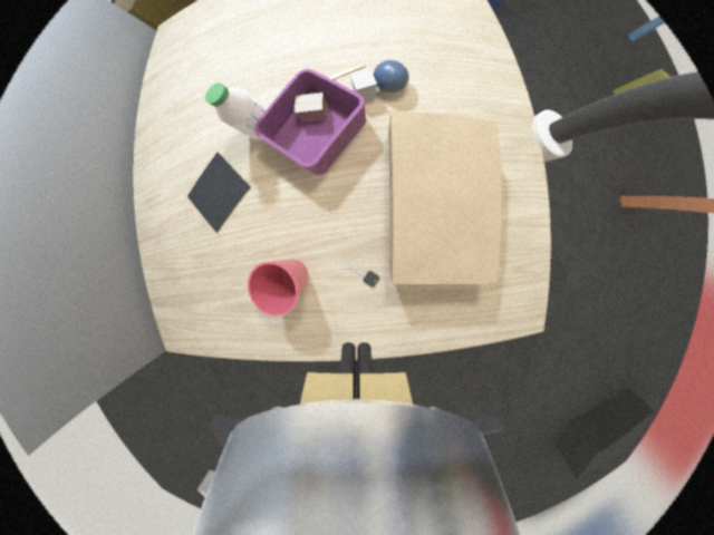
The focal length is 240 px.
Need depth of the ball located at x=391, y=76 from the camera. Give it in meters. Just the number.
0.273

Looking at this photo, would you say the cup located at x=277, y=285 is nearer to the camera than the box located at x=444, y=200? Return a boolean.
false

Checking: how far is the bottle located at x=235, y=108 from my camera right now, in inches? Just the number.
9.5

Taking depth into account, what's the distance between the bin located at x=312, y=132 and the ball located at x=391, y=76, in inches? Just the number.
5.9

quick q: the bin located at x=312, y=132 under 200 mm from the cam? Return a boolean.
false

